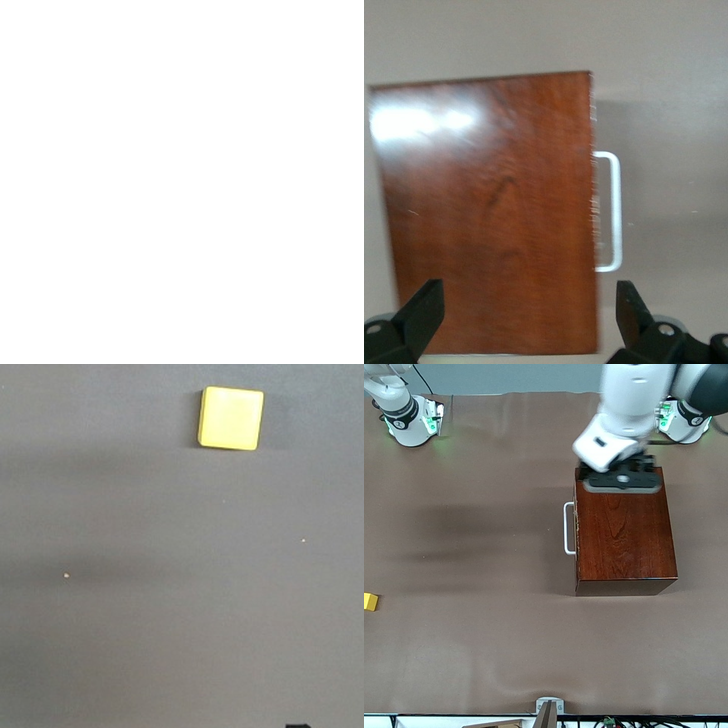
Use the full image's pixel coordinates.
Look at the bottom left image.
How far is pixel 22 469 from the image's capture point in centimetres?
47.4

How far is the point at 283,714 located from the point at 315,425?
317 mm

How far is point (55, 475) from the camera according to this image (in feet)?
1.560

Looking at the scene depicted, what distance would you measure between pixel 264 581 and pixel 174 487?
0.134m

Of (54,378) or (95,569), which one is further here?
(95,569)

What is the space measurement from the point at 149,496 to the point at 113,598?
0.114 m

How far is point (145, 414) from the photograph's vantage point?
1.518 ft

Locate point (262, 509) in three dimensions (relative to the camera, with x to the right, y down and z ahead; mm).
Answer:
(80, -36, 487)

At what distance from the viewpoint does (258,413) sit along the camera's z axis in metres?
0.422

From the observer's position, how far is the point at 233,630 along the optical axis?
1.708ft

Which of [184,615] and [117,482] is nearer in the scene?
[117,482]

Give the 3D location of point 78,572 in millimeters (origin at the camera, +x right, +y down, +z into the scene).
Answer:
(-107, 27, 502)

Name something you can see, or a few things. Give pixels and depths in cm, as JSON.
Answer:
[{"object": "block", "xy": [231, 419], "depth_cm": 42.4}]

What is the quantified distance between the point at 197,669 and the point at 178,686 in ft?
0.099

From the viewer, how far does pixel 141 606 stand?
0.512 meters

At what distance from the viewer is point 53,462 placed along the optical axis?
1.550 feet

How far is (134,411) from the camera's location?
0.461 metres

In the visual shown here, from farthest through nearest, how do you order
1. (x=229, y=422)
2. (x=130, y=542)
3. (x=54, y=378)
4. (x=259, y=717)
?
(x=259, y=717) → (x=130, y=542) → (x=54, y=378) → (x=229, y=422)
